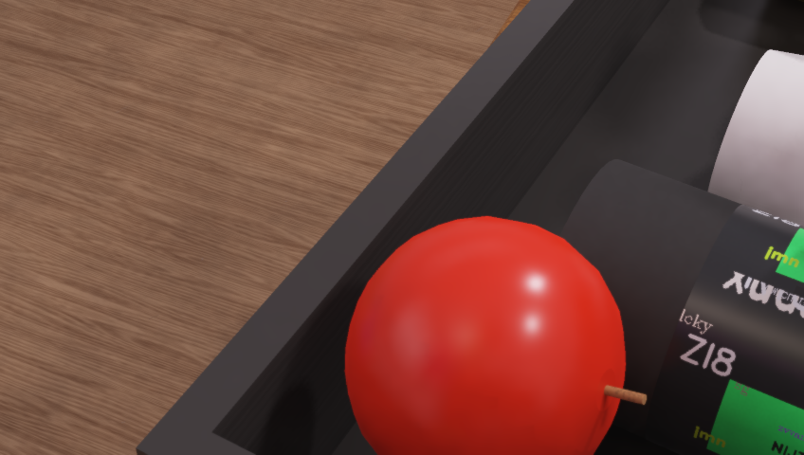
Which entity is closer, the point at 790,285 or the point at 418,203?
the point at 790,285

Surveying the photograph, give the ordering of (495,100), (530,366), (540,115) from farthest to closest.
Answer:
(540,115)
(495,100)
(530,366)

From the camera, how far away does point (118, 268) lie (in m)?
1.443

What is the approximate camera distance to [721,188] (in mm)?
420

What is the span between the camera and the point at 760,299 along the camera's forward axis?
1.134 ft

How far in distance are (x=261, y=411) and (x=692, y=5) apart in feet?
1.059

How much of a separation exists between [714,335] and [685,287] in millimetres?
15

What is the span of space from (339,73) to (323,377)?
1.360 m

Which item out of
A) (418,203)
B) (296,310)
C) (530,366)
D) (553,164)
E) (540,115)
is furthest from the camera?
(553,164)

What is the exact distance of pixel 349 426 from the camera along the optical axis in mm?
400

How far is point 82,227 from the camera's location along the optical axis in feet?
4.885

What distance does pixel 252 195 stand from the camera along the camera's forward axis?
153.1 cm

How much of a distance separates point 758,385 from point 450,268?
0.096 m

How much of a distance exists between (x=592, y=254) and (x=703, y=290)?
3.2 centimetres

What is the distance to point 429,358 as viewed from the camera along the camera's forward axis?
30.0 centimetres

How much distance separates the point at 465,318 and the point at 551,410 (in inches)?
1.18

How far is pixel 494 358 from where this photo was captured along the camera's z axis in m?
0.297

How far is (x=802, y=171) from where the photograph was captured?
1.318ft

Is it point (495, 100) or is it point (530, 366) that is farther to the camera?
point (495, 100)

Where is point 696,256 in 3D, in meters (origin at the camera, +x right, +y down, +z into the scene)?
(0.081, 0.008, 0.354)

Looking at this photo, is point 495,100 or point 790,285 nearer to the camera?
point 790,285

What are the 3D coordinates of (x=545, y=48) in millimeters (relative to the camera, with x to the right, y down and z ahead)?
(49, -61, 438)

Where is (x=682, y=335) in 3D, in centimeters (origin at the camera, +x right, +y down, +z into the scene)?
(7.6, 2.9, 34.9)
